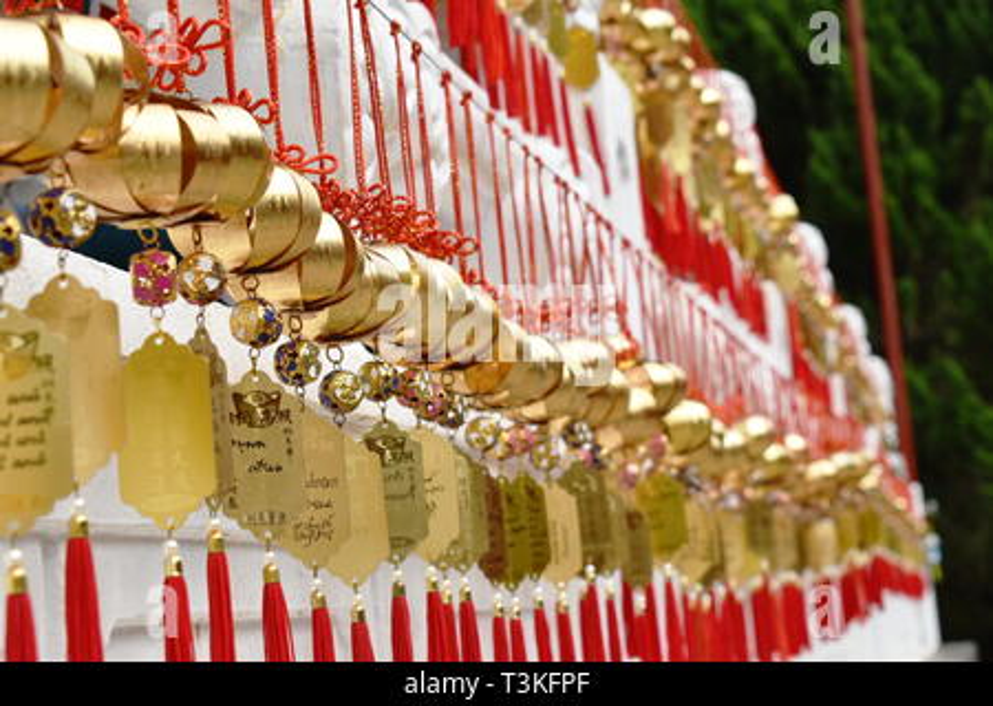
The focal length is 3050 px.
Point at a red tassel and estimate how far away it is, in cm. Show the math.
Position in the image: (82, 596)
Edges: (78, 512), (84, 660)
Size in pixels = √((84 − 78)² + (660 − 512)²) = 148 px
Actual size ≈ 5.9 cm
Depth = focal length × actual size / size in pixels = 3050 × 5.9 / 148 = 121.6 cm
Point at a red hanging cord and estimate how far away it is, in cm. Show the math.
Position in the image: (404, 120)
Edges: (393, 23), (411, 199)
Size in pixels = √((411 − 393)² + (199 − 23)²) = 177 px
Actual size ≈ 10.3 cm
Depth = focal length × actual size / size in pixels = 3050 × 10.3 / 177 = 177.5 cm
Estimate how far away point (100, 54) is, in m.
1.165
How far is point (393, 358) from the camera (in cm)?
157.9
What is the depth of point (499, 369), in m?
1.692
